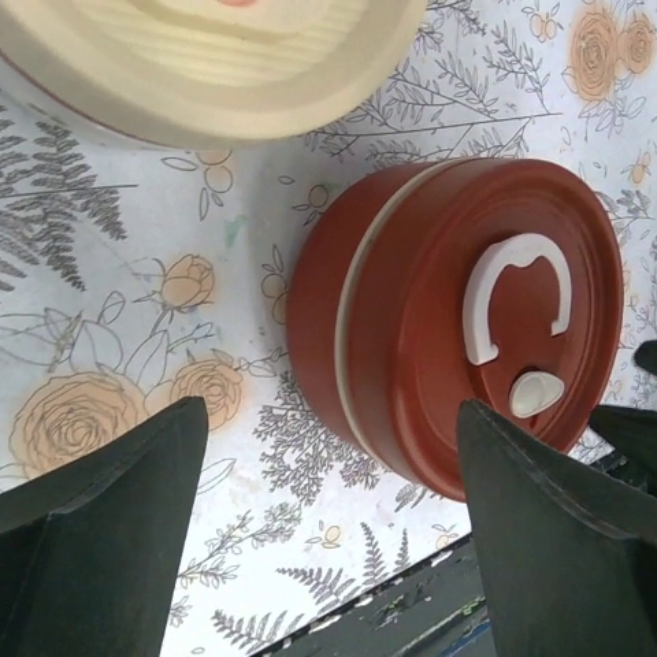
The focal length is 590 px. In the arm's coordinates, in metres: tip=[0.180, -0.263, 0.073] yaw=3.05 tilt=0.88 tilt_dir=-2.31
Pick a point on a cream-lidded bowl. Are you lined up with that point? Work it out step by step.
Cream-lidded bowl: at (162, 74)
Going straight down, the gripper lands at: (217, 356)
Error right in the picture ≈ -0.039 m
Error up in the picture ≈ 0.075 m
Picture right, in the arm's axes = (cos(yaw), sin(yaw)) = (cos(3.05), sin(3.05)) = (-0.996, 0.091)
Picture up, in the arm's axes = (-sin(yaw), cos(yaw)) = (-0.091, -0.996)
Move = error right × picture right + error up × picture up = -0.039 × (-0.996, 0.091) + 0.075 × (-0.091, -0.996) = (0.032, -0.078) m
Goal = tip + move = (0.180, -0.263) + (0.032, -0.078) = (0.212, -0.341) m
Distance to move = √(0.032² + (-0.078)²) = 0.084 m
Lined up (within 0.02 m)? 0.084 ≥ 0.02, so no
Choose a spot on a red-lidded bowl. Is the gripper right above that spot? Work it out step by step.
Red-lidded bowl: at (424, 242)
Going straight down, the gripper lands at: (217, 356)
Error right in the picture ≈ 0.034 m
Error up in the picture ≈ 0.040 m
Picture right, in the arm's axes = (cos(yaw), sin(yaw)) = (cos(3.05), sin(3.05)) = (-0.996, 0.091)
Picture up, in the arm's axes = (-sin(yaw), cos(yaw)) = (-0.091, -0.996)
Move = error right × picture right + error up × picture up = 0.034 × (-0.996, 0.091) + 0.040 × (-0.091, -0.996) = (-0.038, -0.037) m
Goal = tip + move = (0.180, -0.263) + (-0.038, -0.037) = (0.142, -0.300) m
Distance to move = √((-0.038)² + (-0.037)²) = 0.053 m
Lined up (within 0.02 m)? 0.053 ≥ 0.02, so no
